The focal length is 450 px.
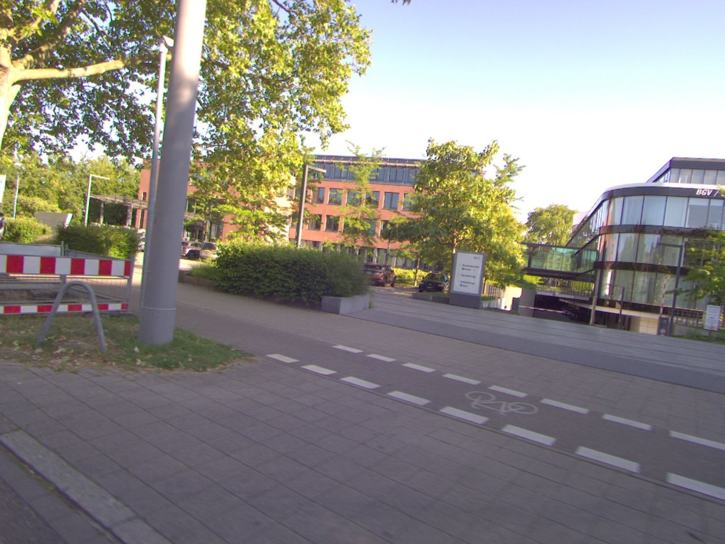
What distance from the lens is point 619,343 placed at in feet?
43.0

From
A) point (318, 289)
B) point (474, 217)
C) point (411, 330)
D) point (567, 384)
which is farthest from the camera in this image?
point (474, 217)

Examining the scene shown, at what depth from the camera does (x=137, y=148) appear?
17.7 metres

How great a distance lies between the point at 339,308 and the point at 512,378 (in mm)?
6108

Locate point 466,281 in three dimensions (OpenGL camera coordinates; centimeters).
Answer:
(480, -44, -2020)

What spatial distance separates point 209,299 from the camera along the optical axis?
1265 cm

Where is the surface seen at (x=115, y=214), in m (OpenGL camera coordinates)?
(-42.46, 9.41, -79.71)

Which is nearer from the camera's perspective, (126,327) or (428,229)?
(126,327)

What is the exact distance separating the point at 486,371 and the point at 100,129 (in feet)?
58.8

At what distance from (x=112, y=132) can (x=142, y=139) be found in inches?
60.2

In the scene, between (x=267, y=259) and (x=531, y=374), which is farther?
(x=267, y=259)

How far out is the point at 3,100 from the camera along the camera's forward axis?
11.6m

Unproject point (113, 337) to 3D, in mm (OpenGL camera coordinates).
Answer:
(-3537, -901, -6555)

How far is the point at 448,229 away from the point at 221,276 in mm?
11091

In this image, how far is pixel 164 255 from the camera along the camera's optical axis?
6.13 m

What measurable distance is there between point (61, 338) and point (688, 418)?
8.24m

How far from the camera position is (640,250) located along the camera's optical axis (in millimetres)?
44547

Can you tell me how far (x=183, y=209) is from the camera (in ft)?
20.6

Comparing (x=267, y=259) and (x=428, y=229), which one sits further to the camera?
(x=428, y=229)

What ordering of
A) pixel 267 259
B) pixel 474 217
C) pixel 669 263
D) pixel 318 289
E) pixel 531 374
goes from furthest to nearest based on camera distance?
pixel 669 263, pixel 474 217, pixel 267 259, pixel 318 289, pixel 531 374

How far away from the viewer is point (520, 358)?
8380 millimetres

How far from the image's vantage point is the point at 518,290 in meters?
49.5

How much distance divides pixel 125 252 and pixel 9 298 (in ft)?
45.9
